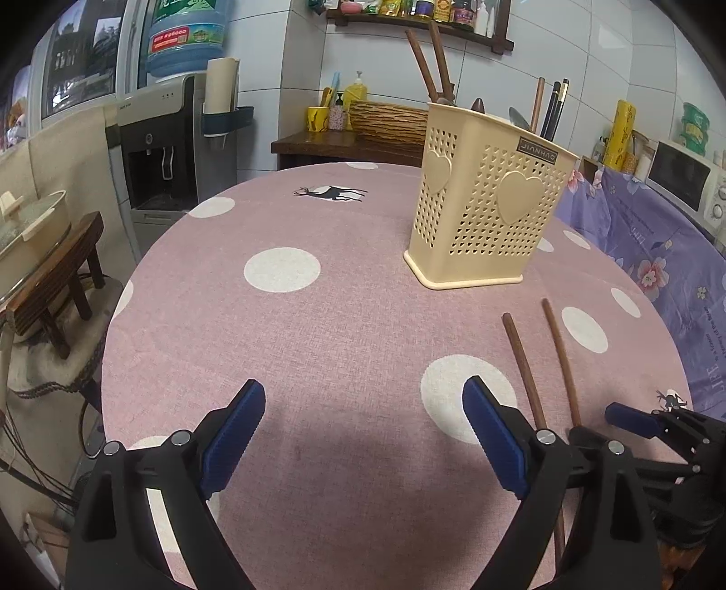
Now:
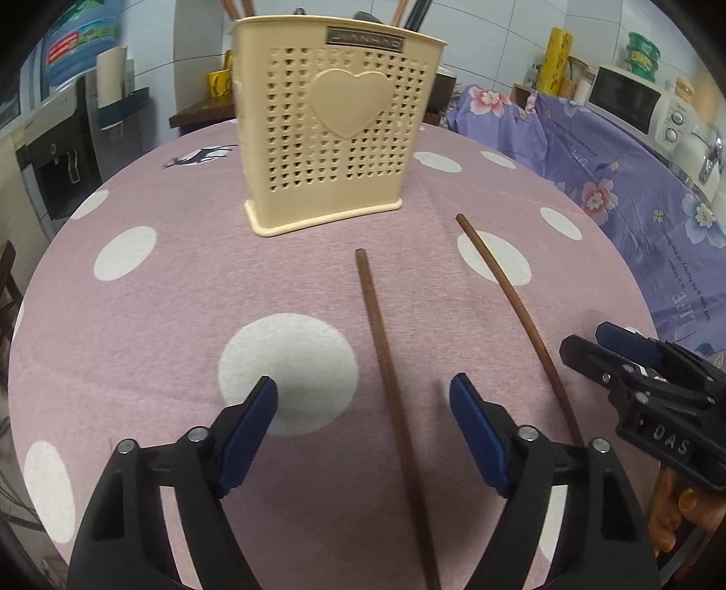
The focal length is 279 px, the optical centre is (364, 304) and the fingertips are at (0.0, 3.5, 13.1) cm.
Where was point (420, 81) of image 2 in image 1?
[558, 187]
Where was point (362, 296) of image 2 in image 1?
[511, 349]
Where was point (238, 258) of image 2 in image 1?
[414, 303]
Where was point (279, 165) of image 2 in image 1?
[461, 235]
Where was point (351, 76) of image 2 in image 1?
[524, 179]
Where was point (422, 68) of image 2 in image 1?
[562, 177]
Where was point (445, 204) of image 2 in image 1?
[549, 282]
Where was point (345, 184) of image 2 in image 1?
[495, 258]
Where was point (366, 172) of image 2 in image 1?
[510, 251]
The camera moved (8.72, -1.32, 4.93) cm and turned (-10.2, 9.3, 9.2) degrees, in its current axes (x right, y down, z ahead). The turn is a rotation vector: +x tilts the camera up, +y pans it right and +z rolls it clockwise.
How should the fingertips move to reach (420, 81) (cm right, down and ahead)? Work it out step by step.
In image 1: (558, 187)
Lens distortion: too large to triangulate
Depth: about 14.6 cm
Right of the camera: about 4.0 cm
Down from the camera: about -15.7 cm
From the fingertips = (right, down, depth) - fingertips = (4.0, -15.7, 14.6) - (0.0, 3.5, 13.1) = (4.0, -19.2, 1.5) cm
Between the fingers? no
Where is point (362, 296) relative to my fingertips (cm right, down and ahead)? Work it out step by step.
In image 1: (511, 349)
Lens distortion: too large to triangulate
Depth: about 16.7 cm
Right of the camera = (x - centre x) * depth / focal length = (362 - 364) * 16.7 / 279 = -0.1 cm
Down from the camera = (y - centre y) * depth / focal length = (296 - 304) * 16.7 / 279 = -0.5 cm
From the fingertips = (right, down, depth) - fingertips = (-0.1, -0.5, 16.7) - (0.0, 3.5, 13.1) = (-0.1, -4.0, 3.6) cm
Between the fingers? no
